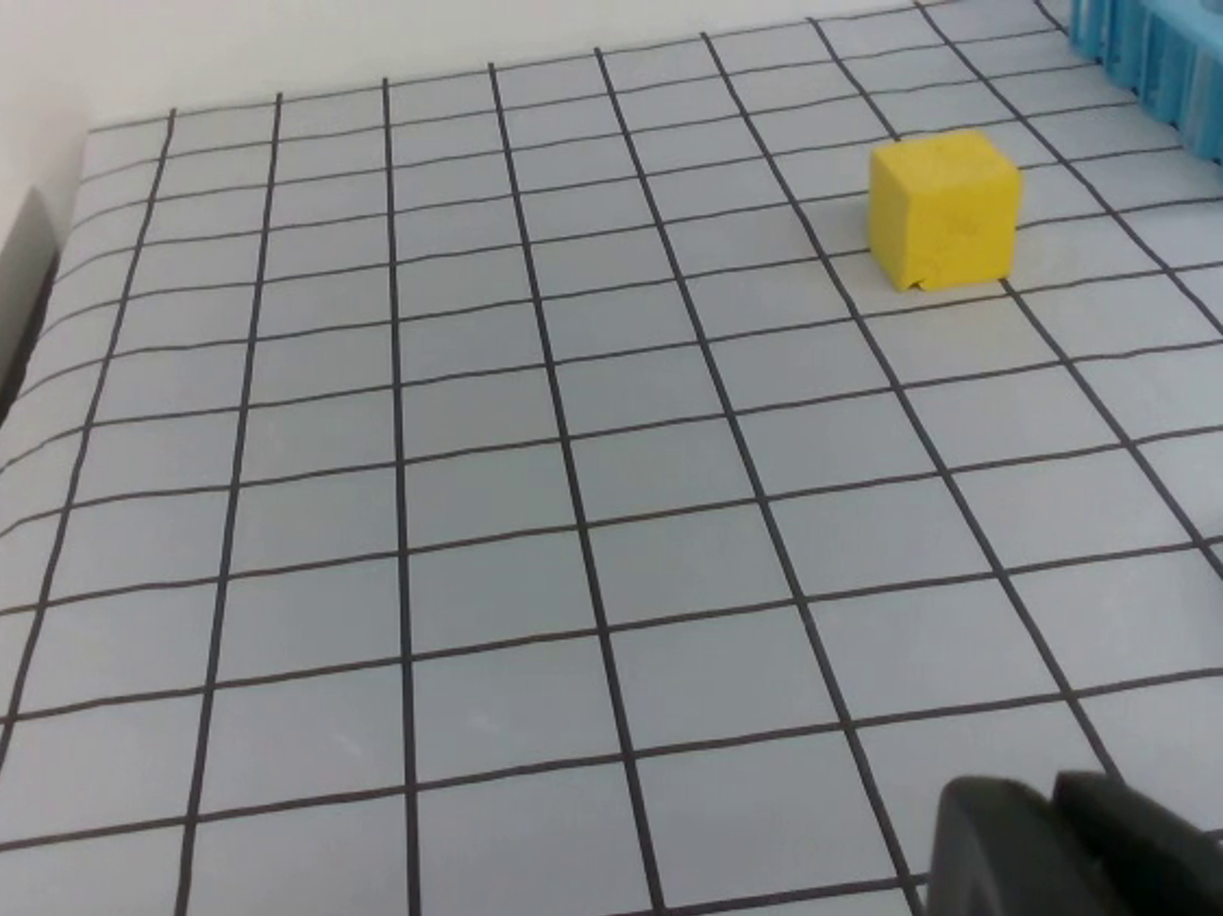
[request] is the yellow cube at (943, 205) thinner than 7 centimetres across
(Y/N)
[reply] Y.
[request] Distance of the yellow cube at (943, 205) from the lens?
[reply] About 40.1 centimetres.
